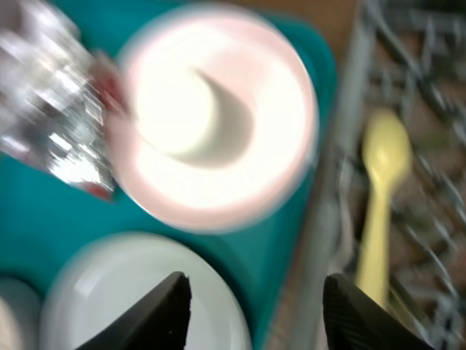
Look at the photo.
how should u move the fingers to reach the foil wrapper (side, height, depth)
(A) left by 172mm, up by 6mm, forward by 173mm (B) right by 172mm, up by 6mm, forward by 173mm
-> A
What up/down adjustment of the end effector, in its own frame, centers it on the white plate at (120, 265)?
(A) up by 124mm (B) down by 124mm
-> B
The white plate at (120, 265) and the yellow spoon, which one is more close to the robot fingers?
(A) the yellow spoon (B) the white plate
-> A
